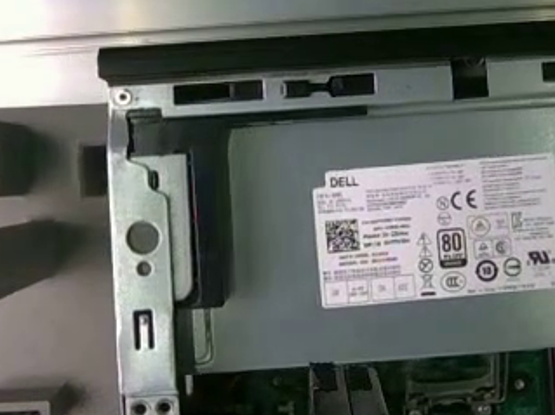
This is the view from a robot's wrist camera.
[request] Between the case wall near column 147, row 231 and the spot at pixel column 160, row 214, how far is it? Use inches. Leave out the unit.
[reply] 0.3
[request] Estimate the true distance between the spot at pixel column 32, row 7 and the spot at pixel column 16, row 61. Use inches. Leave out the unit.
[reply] 1.2
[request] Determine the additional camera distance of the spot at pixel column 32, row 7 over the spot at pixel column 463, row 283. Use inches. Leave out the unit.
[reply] 6.1
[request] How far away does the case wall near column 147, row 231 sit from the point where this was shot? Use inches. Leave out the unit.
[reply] 8.0
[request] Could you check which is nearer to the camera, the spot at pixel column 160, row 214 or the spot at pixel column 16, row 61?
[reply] spot at pixel column 160, row 214
